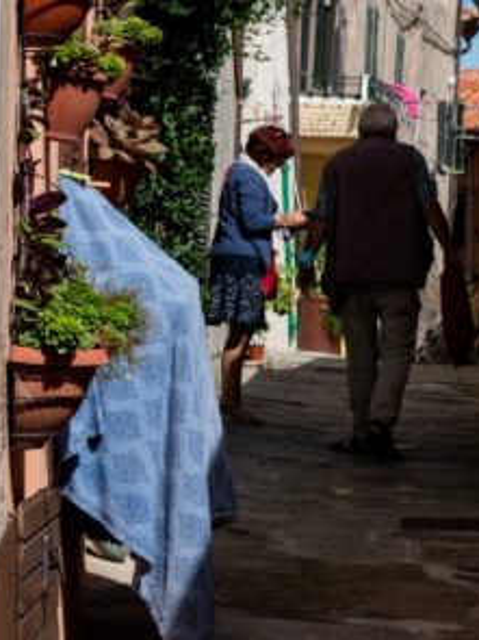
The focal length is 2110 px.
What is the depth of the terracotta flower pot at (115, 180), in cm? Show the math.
Edge pixels: (89, 171), (148, 171)
True size ~ 18.0 cm
Size in the image = 148 - 89 = 59 px
Distance from the camera = focal length * true size / size in the image = 2110 * 18.0 / 59 = 643.7 cm
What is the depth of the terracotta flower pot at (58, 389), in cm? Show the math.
Edge pixels: (38, 348), (38, 445)
True size ~ 19.7 cm
Size in the image = 445 - 348 = 97 px
Distance from the camera = focal length * true size / size in the image = 2110 * 19.7 / 97 = 428.5 cm
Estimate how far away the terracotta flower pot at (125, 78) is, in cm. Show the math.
Edge pixels: (133, 47), (111, 101)
True size ~ 16.0 cm
Size in the image = sqrt((133 - 111)**2 + (101 - 47)**2) = 58 px
Distance from the camera = focal length * true size / size in the image = 2110 * 16.0 / 58 = 582.1 cm
